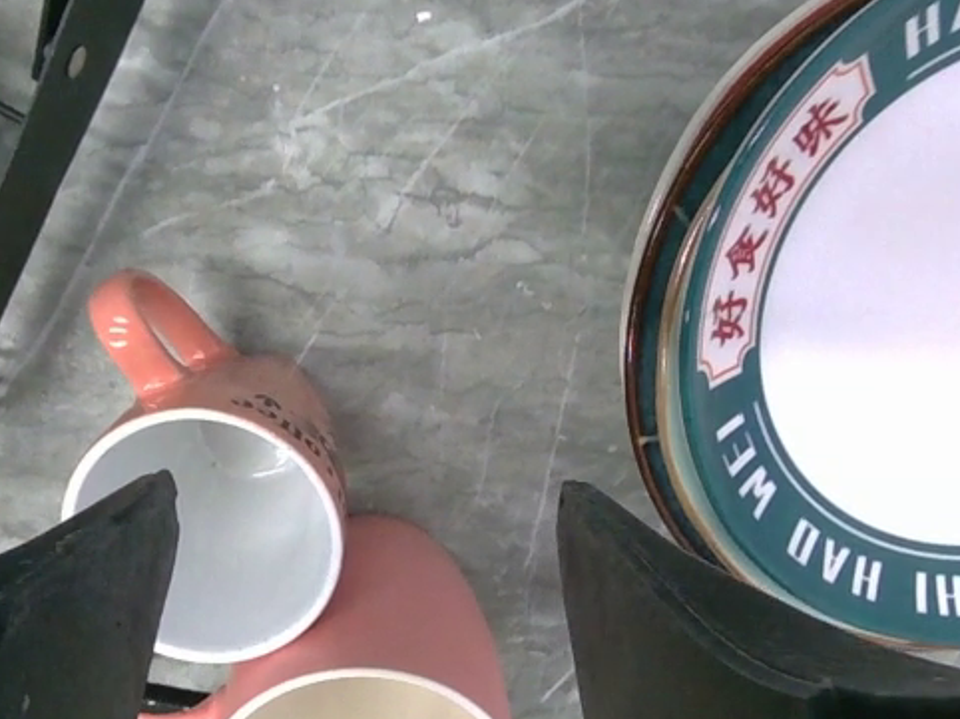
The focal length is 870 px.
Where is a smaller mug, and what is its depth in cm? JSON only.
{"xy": [230, 409], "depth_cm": 20.2}
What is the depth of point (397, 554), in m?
0.271
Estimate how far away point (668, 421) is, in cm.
24.4
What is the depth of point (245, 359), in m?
0.249
